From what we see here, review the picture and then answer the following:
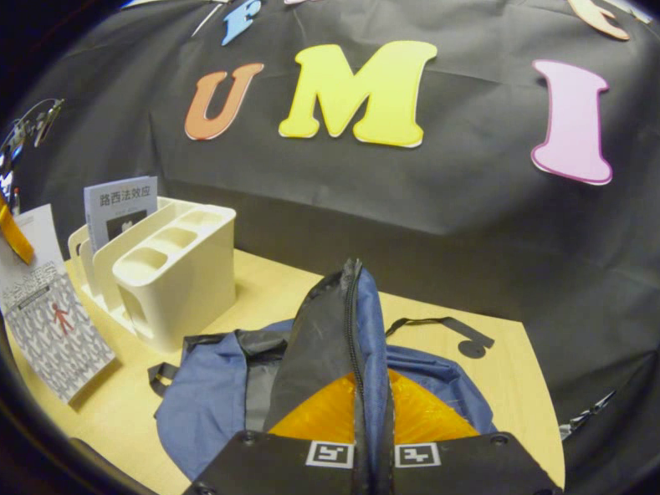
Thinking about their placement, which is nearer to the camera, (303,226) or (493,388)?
(493,388)

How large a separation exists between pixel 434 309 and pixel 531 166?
1.287 ft

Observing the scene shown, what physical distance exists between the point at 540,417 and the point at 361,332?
37.6cm

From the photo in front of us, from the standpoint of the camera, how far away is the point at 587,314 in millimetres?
369

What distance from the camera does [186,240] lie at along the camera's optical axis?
418mm

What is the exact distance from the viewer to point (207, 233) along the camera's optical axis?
0.39 m

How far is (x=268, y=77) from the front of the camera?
63.2cm

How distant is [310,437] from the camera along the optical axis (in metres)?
0.07

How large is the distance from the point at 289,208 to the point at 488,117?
48.5 cm

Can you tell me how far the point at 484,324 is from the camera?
49.8cm

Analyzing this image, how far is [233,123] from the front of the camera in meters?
0.71

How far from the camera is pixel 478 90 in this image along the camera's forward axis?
1.271ft

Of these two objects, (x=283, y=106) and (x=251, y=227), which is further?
(x=251, y=227)

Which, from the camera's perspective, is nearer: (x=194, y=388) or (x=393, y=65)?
(x=194, y=388)

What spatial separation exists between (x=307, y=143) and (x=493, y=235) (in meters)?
0.46

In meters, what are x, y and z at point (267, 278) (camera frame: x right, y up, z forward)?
(-0.149, -0.080, 0.632)

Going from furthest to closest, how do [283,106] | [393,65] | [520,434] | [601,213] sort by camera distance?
[283,106] → [393,65] → [601,213] → [520,434]

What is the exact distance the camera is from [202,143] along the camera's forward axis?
0.78 metres

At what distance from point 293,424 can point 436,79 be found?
2.018 feet

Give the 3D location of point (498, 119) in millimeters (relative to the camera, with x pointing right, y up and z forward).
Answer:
(290, 277, 380)

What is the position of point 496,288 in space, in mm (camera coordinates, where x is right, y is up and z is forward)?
(341, -91, 486)

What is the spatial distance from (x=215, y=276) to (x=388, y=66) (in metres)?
0.58

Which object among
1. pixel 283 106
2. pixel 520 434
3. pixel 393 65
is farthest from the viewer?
pixel 283 106
